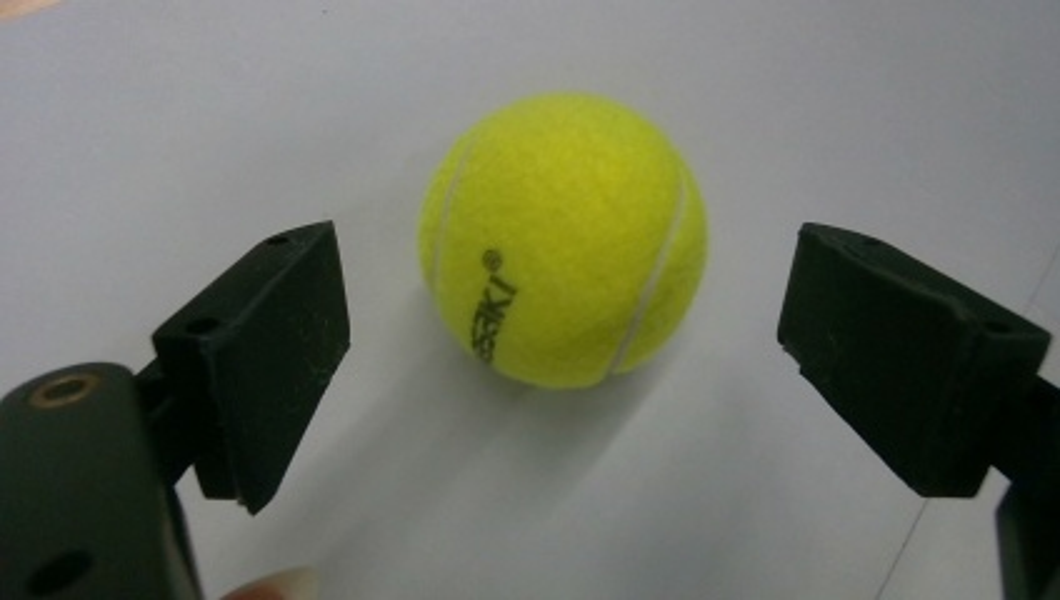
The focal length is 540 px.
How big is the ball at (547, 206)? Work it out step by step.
True span ≈ 6.1 cm
Endpoints: (500, 111), (628, 369)
Apparent span = √((628 − 500)² + (369 − 111)²) = 288 px
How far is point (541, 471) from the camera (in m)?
0.137
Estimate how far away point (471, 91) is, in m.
0.189
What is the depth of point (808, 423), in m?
0.154
